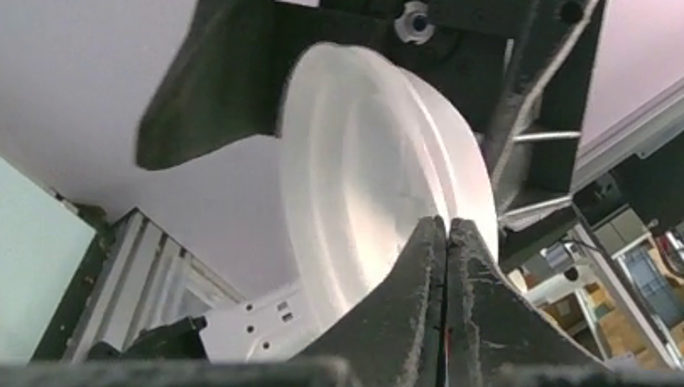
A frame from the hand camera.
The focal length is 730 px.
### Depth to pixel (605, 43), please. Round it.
84 centimetres, roughly.

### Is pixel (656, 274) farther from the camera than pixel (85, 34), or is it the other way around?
Pixel (656, 274), it's more distant.

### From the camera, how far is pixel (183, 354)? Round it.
It's about 60 centimetres away.

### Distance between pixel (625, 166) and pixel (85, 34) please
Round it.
About 72 centimetres, straight-line.

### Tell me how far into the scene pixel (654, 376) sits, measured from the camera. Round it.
3 centimetres or so.

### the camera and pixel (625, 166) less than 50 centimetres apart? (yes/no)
No

